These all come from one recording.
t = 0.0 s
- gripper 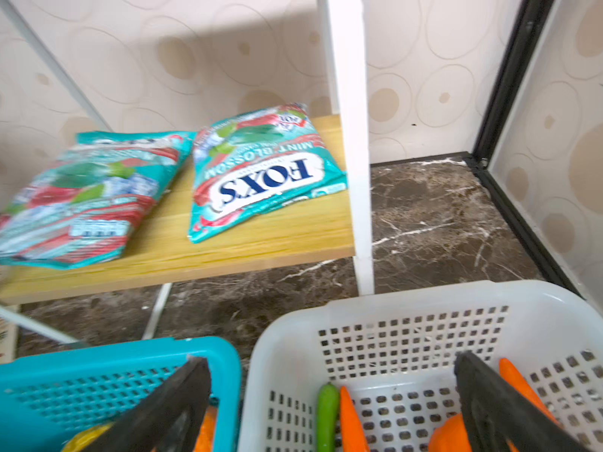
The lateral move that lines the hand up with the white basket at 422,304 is 75 millimetres right.
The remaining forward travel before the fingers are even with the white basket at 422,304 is 95 millimetres.
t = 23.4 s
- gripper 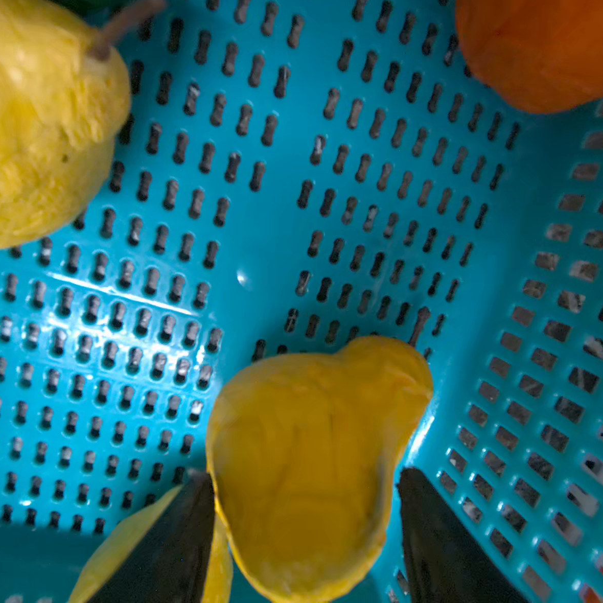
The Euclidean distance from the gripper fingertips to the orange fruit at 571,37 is 129 millimetres.
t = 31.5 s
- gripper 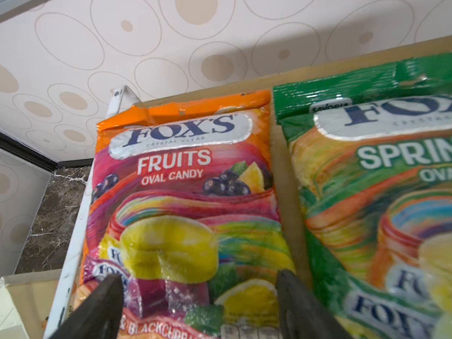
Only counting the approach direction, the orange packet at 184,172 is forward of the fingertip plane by 46 millimetres.
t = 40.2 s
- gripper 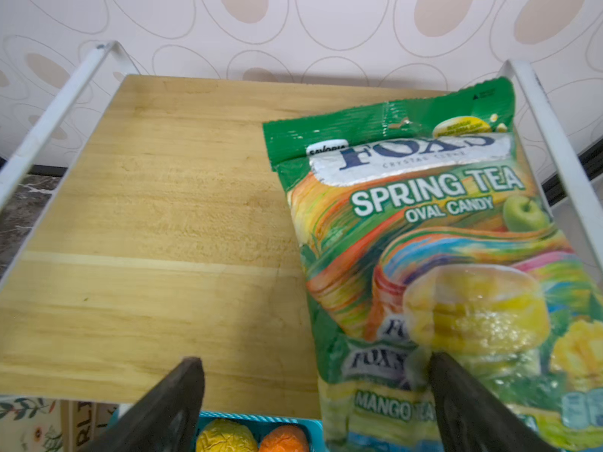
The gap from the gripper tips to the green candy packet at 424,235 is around 63 millimetres.
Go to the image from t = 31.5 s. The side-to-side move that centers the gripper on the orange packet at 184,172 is 7 millimetres left.
